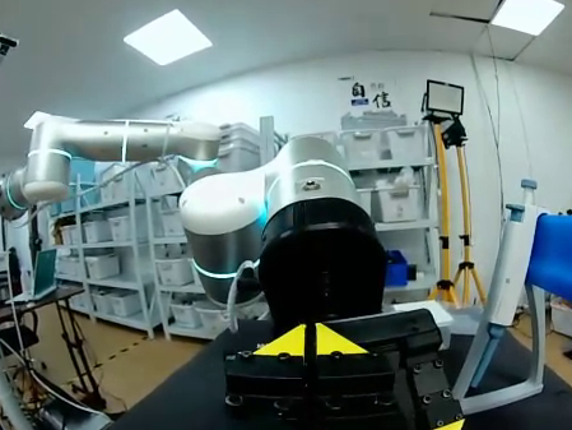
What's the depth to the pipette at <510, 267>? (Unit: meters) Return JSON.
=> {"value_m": 0.180}
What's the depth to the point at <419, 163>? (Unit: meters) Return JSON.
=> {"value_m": 1.598}
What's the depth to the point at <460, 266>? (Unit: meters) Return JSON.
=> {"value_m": 1.628}
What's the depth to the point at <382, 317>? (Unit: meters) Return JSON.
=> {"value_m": 0.142}
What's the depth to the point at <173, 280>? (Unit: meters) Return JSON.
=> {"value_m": 2.150}
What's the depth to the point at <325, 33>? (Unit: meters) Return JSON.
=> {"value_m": 1.979}
